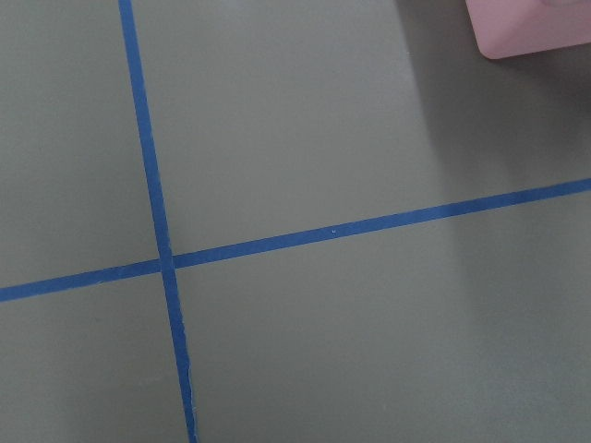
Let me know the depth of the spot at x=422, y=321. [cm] I'd estimate 33 cm.
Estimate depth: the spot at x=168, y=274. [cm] Close to 33 cm.
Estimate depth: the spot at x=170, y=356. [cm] It's roughly 32 cm from the lens.
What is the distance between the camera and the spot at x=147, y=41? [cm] 34 cm or so.
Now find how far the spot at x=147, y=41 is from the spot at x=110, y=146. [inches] 4 in or so.
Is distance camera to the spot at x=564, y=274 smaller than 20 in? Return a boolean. true
